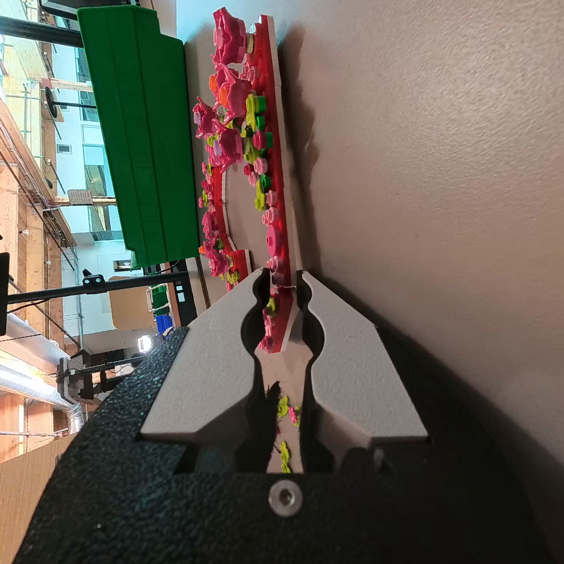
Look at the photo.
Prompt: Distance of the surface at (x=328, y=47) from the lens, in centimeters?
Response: around 11.6 cm

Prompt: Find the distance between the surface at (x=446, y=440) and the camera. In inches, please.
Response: around 2.4 in

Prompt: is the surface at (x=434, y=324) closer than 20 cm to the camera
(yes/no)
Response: yes

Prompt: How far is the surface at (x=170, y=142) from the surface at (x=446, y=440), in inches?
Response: around 16.7 in

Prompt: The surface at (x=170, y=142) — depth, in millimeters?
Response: around 380 mm

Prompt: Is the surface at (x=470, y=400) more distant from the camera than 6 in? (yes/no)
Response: no

